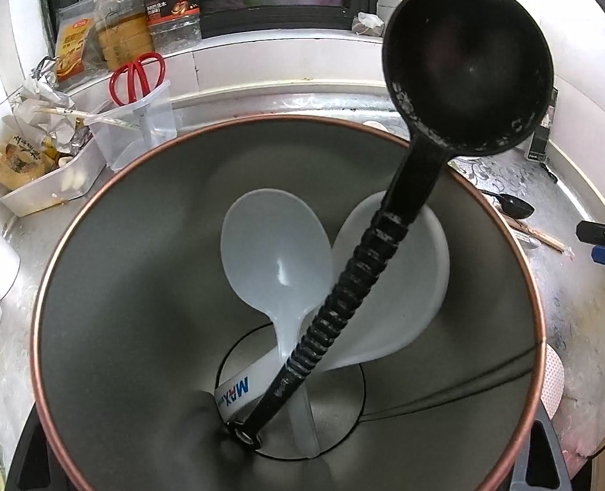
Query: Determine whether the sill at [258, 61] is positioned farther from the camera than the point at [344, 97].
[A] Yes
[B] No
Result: B
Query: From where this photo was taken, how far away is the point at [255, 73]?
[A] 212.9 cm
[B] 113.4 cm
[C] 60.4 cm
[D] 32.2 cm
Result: D
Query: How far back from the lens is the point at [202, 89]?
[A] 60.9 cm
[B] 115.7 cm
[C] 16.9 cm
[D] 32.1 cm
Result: D
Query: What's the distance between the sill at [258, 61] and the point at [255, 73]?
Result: 2.0 cm
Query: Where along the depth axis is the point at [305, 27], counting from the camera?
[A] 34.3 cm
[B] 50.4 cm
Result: A
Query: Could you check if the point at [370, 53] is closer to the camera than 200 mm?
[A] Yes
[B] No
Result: B
